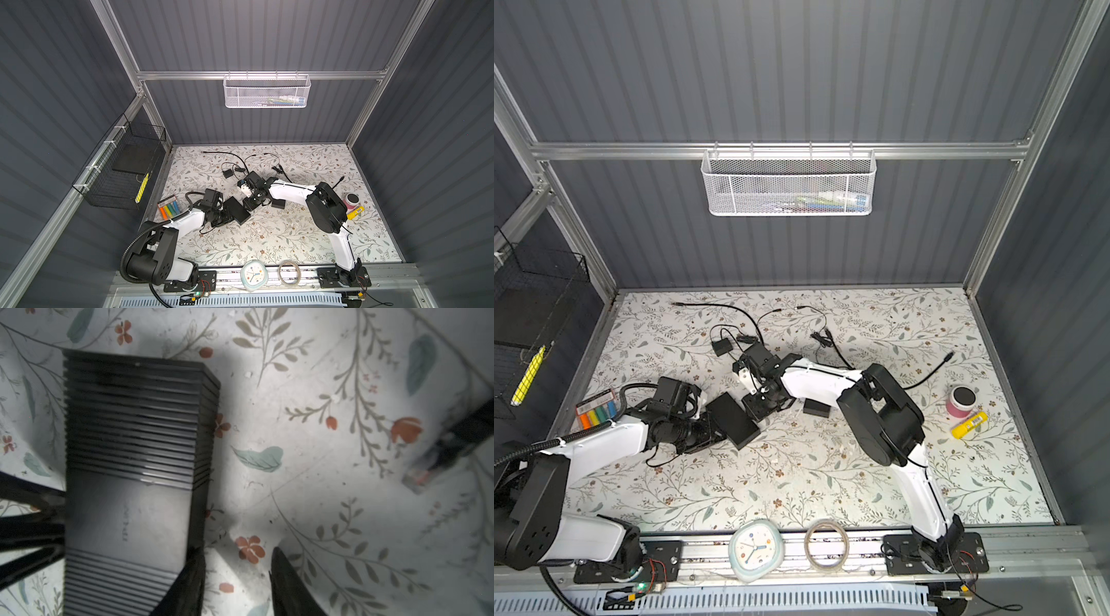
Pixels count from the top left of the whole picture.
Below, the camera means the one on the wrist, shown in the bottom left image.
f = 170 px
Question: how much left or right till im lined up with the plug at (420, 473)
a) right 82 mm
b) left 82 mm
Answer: a) right 82 mm

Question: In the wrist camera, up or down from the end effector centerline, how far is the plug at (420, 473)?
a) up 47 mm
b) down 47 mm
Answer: a) up 47 mm

